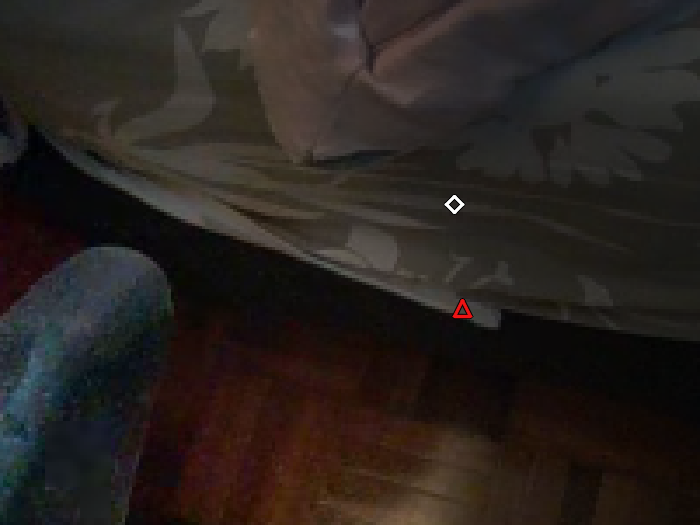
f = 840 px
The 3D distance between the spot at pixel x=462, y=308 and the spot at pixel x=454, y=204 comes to 9.9 cm.
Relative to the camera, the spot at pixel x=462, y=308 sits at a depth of 44.6 cm.
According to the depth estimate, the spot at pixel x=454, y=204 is 36.2 cm from the camera.
